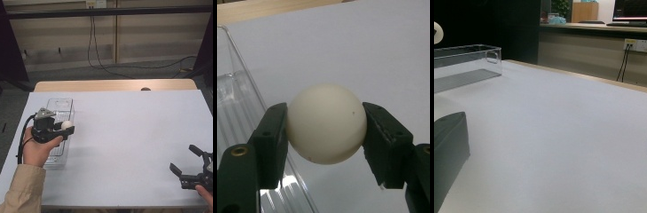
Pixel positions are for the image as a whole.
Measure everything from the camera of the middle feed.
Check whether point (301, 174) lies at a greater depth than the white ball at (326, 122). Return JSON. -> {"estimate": true}
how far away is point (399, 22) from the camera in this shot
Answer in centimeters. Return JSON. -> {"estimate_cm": 42.4}
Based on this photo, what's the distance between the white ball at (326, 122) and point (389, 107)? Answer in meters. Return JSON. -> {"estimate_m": 0.232}
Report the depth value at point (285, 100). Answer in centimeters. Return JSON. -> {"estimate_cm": 25.1}
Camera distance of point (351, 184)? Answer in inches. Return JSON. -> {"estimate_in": 8.2}
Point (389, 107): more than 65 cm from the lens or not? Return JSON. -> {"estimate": false}
